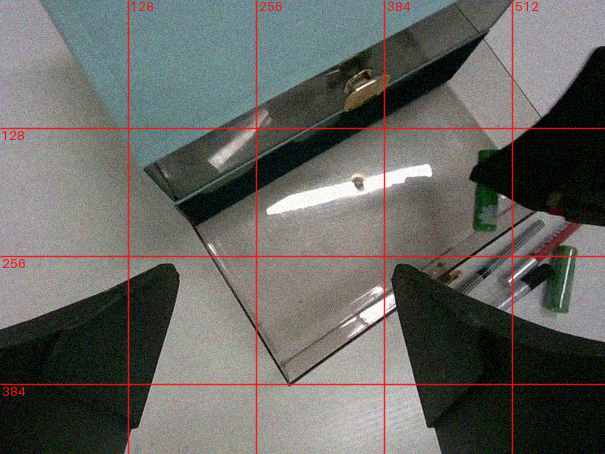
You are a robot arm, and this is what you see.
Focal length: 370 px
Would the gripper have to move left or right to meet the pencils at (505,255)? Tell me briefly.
Right!

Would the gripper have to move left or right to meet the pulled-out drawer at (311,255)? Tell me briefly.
Right, judging by the image.

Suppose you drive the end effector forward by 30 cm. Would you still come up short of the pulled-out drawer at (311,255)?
nope

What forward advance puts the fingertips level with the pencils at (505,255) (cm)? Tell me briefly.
Approximately 13.8 cm.

